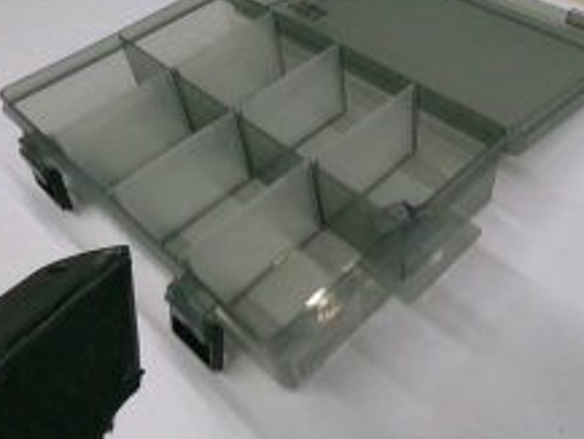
Of the point at 211,138 and the point at 431,219, the one in front from the camera's view is the point at 431,219.
Of the point at 321,383 and the point at 536,181, the one in front from the camera's view is the point at 321,383.
Of the point at 219,329 and the point at 509,219, the one in front from the camera's view is the point at 219,329.
From where the picture was taken, the point at 235,356 is about 23 cm away.
